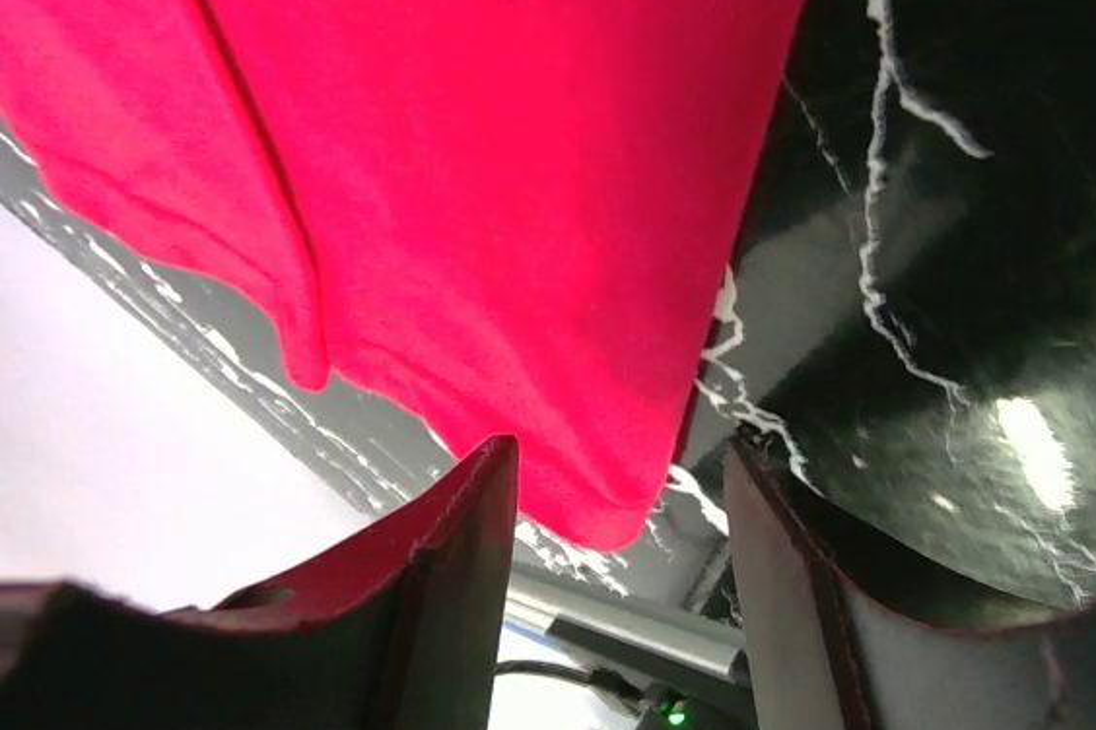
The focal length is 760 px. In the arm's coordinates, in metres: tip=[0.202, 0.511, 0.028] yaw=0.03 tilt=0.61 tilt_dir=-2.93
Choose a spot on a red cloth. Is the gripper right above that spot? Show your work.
Red cloth: at (451, 121)
Spot straight below the gripper: (645, 423)
Offset right in the picture: about -0.036 m
Offset up in the picture: about 0.059 m
Picture right, in the arm's axes = (cos(yaw), sin(yaw)) = (cos(0.03), sin(0.03)) = (1.000, 0.030)
Picture up, in the arm's axes = (-sin(yaw), cos(yaw)) = (-0.030, 1.000)
Move = offset right * picture right + offset up * picture up = -0.036 * (1.000, 0.030) + 0.059 * (-0.030, 1.000) = (-0.038, 0.058) m
Goal = tip + move = (0.202, 0.511) + (-0.038, 0.058) = (0.164, 0.569) m
Length of the move = sqrt((-0.038)^2 + 0.058^2) = 0.069 m
Lined up (within 0.02 m)? 0.069 >= 0.02, so no
